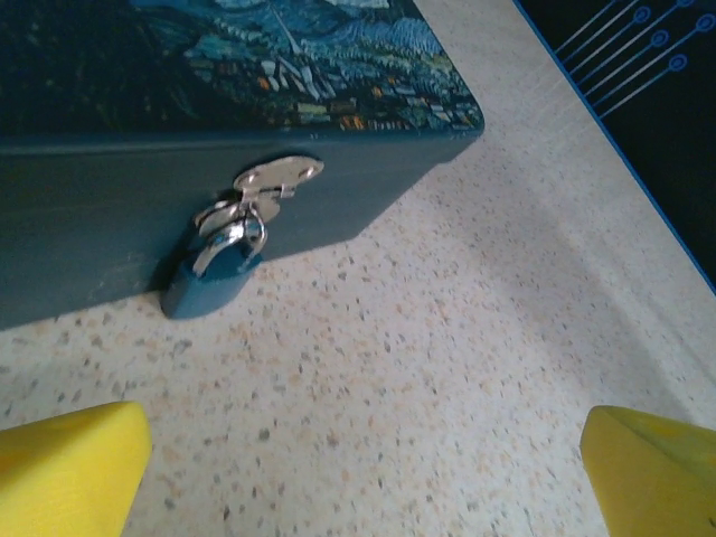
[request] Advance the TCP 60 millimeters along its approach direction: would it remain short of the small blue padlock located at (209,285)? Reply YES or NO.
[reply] NO
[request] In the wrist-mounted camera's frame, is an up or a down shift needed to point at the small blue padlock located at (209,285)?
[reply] up
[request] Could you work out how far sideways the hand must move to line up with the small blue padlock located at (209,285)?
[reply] left 43 millimeters
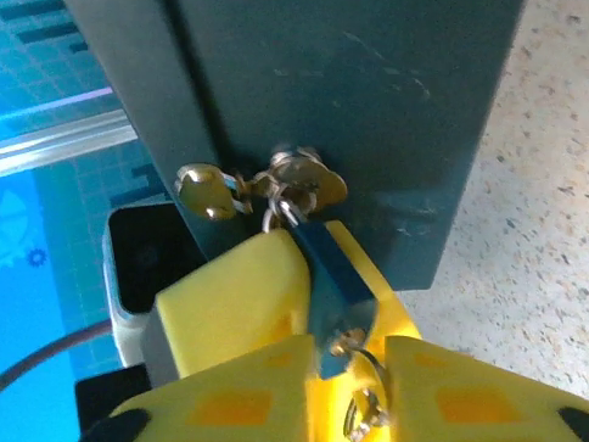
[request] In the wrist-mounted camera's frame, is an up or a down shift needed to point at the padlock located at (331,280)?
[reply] up
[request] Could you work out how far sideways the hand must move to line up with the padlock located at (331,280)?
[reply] left 4 millimeters
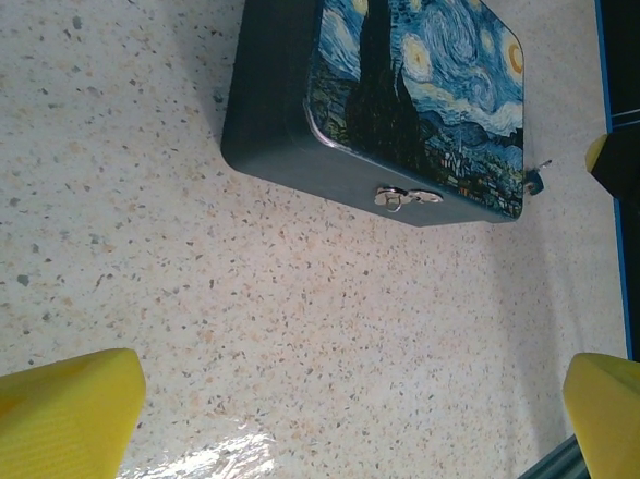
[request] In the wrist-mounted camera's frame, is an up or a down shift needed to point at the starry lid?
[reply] up
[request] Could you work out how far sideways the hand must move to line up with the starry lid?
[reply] right 34 millimeters
